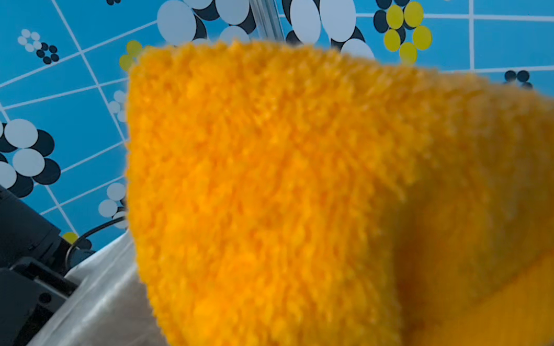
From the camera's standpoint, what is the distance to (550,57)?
0.421 m

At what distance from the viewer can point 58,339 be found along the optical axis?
9.0 centimetres

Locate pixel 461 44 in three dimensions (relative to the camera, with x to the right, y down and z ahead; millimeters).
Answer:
(250, -161, 500)

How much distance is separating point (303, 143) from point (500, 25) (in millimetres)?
506

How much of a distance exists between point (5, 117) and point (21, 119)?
0.074 feet

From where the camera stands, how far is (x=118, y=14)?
2.204ft

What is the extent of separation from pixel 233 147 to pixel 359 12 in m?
0.637

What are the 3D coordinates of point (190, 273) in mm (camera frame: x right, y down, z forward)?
(-14, 15, 54)

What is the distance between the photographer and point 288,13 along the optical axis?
77.2 centimetres

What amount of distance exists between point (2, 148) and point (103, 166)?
0.538 feet

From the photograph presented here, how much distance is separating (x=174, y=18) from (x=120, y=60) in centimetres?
13.6

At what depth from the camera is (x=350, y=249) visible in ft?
0.160

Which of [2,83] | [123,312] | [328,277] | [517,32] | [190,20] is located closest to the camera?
[328,277]

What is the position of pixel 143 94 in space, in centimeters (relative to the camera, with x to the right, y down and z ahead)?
(-2.2, -1.2, 5.9)

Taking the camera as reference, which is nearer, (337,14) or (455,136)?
(455,136)

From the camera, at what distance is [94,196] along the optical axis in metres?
0.703

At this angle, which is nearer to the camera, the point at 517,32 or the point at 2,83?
the point at 517,32

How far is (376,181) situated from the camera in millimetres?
50

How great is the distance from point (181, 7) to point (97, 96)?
234 millimetres

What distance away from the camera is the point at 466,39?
49.2cm

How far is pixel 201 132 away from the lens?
2.19 inches

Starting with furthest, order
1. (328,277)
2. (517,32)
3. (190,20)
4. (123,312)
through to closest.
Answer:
(190,20)
(517,32)
(123,312)
(328,277)

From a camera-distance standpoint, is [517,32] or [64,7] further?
[64,7]
